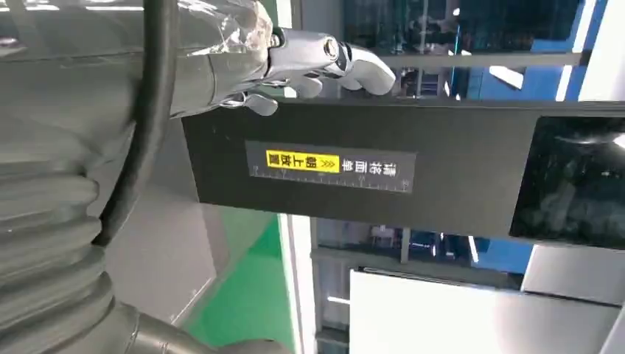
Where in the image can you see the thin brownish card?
I'd need a view that shows the thin brownish card, and this one doesn't.

